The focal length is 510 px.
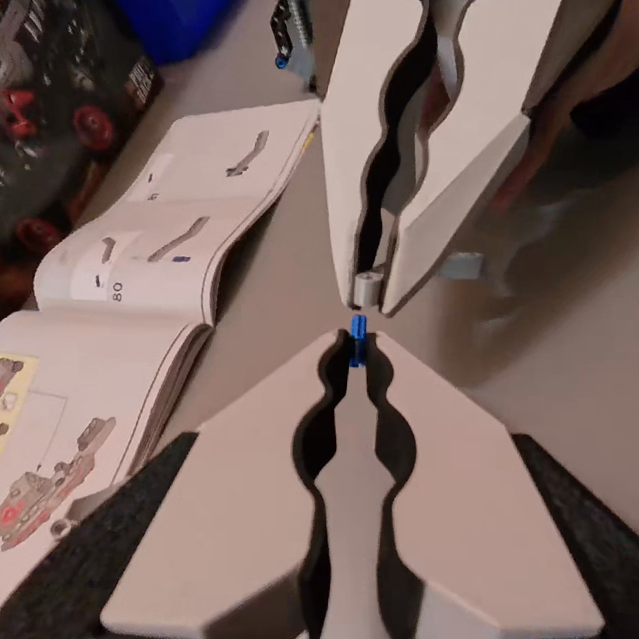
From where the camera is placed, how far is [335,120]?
0.166m

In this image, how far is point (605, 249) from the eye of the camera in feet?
0.692

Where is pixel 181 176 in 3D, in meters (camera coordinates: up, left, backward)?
(0.092, 0.091, -0.367)

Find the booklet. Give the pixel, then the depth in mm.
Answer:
[113,323], 274 mm

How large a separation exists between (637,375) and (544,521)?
4.95 inches

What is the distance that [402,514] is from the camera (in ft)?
0.247

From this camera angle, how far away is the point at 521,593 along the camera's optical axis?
6.2 cm

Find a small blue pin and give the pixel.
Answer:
(358, 339)

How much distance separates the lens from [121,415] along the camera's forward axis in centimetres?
23.4

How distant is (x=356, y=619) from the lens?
152 millimetres

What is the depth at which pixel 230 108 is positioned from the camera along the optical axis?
1.338ft

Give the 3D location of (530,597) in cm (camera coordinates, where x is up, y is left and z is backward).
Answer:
(-3.7, -2.8, -6.1)

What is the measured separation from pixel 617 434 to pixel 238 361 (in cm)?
16.1

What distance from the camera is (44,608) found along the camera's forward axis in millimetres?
64
